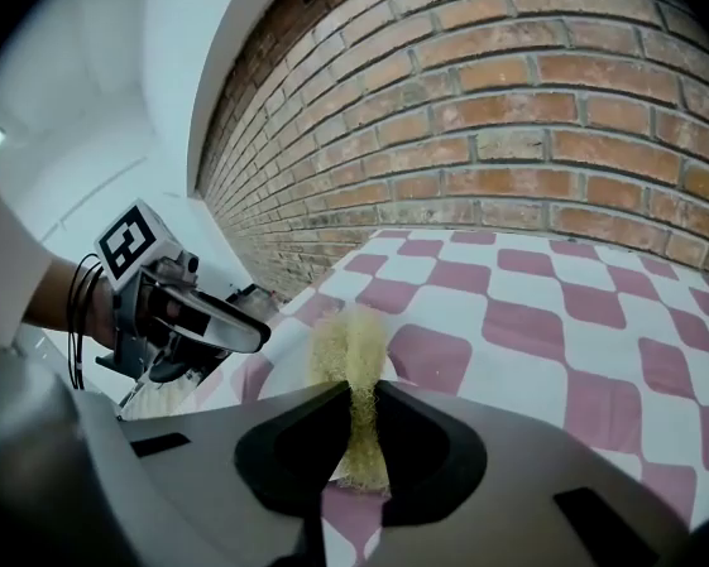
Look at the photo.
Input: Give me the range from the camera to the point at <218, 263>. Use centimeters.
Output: Approx. 212.6cm.
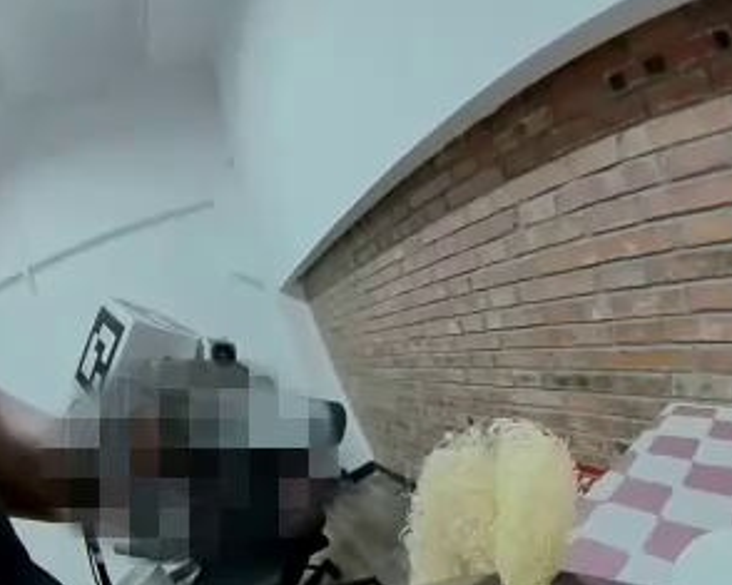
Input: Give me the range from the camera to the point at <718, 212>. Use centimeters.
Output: Approx. 43.0cm.
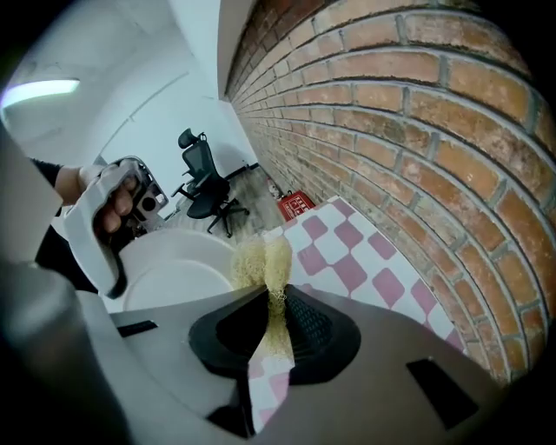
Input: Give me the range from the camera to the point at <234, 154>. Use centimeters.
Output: Approx. 234.5cm.
